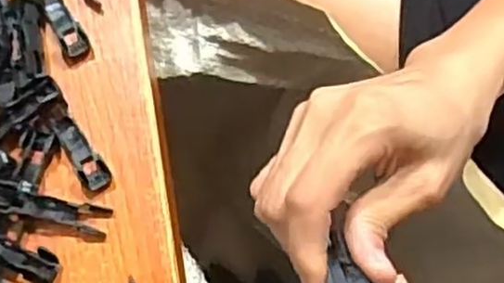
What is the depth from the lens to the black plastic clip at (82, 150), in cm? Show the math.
Opposite edges: (61, 118), (104, 191)
Physical span across the line of sight ≈ 4.1 cm
Apparent span = √((104 - 61)² + (191 - 118)²) = 85 px
Focal length ≈ 700 px
Depth = focal length · physical span / apparent span = 700 · 4.1 / 85 = 33.8 cm
